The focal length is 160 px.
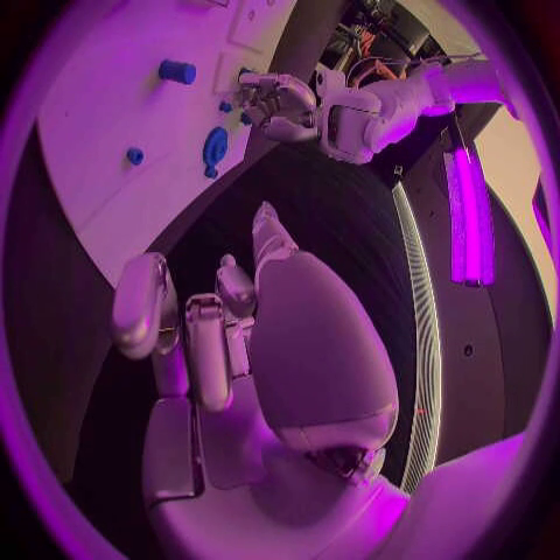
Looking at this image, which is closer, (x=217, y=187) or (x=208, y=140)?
(x=208, y=140)

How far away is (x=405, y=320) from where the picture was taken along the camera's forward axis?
3.534 ft

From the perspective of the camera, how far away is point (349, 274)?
3.192 ft

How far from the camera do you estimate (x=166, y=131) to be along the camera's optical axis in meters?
0.13

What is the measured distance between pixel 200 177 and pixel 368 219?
158.0 centimetres

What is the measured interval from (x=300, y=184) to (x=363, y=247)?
643 mm

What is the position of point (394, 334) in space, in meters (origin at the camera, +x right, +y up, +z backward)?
(0.902, -0.330, -0.960)

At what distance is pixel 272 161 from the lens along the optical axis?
3.677 feet

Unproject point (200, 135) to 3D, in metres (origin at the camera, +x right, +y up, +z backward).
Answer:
(-0.119, 0.183, -0.195)

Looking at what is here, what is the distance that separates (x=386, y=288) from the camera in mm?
1099

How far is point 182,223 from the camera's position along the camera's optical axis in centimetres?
29.3

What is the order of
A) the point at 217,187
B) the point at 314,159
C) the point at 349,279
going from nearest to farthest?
the point at 217,187 → the point at 349,279 → the point at 314,159

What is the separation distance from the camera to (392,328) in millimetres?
968

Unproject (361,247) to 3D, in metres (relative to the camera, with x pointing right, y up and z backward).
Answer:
(0.683, 0.202, -1.139)

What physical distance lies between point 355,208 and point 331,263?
2.449 ft

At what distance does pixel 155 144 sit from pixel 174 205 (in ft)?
0.38

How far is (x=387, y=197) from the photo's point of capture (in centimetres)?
205.1

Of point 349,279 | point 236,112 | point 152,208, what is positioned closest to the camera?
point 152,208

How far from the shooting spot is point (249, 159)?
0.46 metres

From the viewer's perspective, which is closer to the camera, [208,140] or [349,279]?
[208,140]

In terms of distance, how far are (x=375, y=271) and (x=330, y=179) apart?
821mm

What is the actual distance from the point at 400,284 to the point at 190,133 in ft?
5.62
